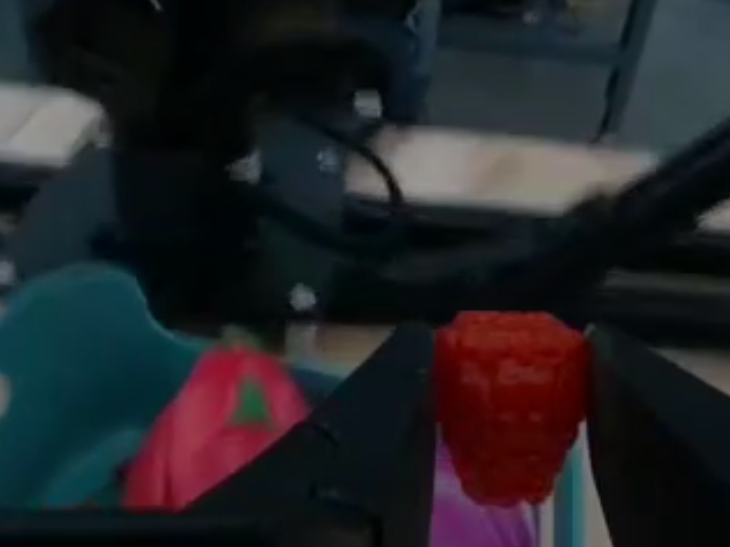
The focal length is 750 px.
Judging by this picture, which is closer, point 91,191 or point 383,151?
point 91,191

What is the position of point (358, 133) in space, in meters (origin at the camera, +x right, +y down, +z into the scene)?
(-0.003, -0.080, 0.426)

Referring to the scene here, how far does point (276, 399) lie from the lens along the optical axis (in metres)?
0.200

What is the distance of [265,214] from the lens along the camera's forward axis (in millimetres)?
312

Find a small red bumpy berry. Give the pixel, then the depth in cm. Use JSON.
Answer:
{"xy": [508, 402], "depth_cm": 9.8}

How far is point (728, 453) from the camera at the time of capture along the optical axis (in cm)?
6.5

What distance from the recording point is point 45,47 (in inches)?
10.20

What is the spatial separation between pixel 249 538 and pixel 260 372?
0.173 meters

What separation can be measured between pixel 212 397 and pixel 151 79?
0.113m

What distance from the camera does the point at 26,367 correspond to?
220 millimetres

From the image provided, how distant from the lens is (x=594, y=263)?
0.290 m

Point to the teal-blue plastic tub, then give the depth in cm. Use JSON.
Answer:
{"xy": [40, 392], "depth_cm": 22.6}

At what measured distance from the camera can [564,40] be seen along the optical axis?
6.997 ft

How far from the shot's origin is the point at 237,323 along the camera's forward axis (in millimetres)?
292

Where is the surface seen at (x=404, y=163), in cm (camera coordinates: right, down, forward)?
(2.4, -6.4, 43.0)

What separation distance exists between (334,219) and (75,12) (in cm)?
12.9

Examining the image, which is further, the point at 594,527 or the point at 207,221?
the point at 207,221

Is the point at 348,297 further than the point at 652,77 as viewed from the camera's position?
No

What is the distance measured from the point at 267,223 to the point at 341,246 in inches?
1.26
